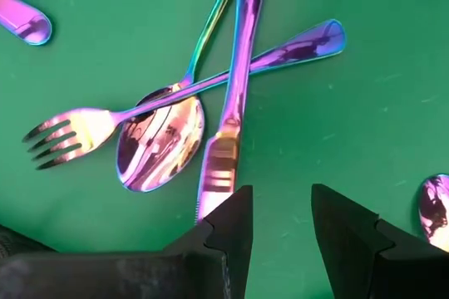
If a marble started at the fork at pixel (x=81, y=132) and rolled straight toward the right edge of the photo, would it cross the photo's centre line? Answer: yes
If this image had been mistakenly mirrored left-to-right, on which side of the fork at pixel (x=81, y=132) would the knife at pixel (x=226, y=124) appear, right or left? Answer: left
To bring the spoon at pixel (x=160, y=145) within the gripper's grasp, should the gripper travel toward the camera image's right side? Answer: no
